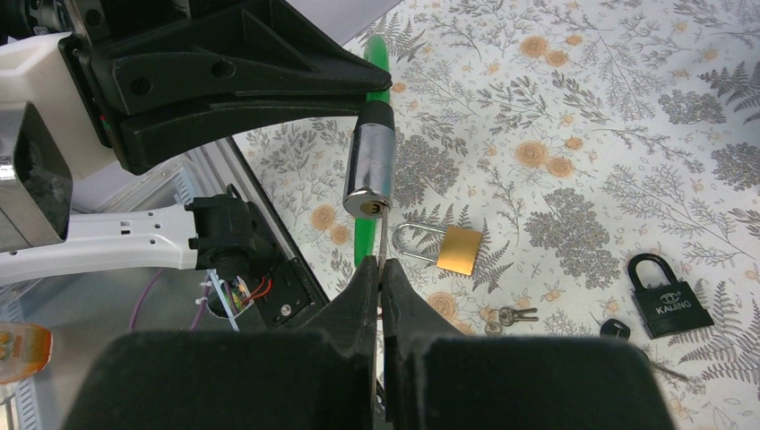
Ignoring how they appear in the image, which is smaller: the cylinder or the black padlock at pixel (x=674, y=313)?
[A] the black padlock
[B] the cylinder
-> [B]
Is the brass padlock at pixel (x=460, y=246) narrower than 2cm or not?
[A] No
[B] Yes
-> [A]
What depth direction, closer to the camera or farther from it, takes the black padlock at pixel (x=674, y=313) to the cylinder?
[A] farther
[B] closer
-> [B]
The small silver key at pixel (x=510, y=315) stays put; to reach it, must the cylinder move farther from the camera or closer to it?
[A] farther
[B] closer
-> [A]
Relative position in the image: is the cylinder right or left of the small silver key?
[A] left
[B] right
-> [A]
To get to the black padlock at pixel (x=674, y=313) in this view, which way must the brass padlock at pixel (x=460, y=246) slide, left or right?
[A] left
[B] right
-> [B]
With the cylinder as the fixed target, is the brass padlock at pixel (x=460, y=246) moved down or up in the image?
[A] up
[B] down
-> [A]
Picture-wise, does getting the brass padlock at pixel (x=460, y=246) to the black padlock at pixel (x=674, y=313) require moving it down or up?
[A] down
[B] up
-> [A]
